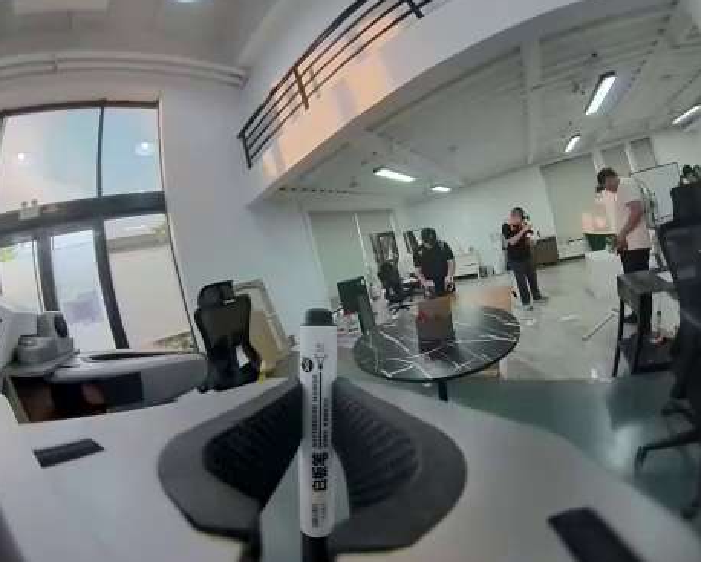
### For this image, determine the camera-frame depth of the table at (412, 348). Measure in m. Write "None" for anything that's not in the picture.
Roughly 1.09m.

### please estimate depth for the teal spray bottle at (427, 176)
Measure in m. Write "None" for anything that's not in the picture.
None

